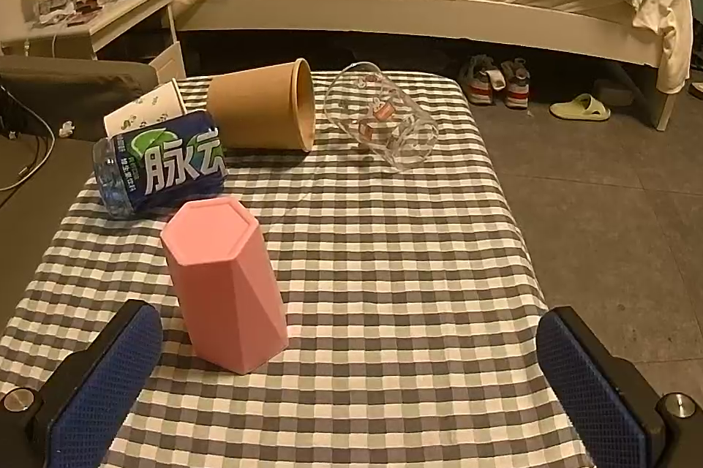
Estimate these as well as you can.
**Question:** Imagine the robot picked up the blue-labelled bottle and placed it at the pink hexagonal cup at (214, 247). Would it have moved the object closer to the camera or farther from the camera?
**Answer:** closer

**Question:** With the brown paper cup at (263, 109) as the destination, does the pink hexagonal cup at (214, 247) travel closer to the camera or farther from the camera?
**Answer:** farther

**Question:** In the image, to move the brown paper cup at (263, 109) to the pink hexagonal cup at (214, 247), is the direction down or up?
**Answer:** down

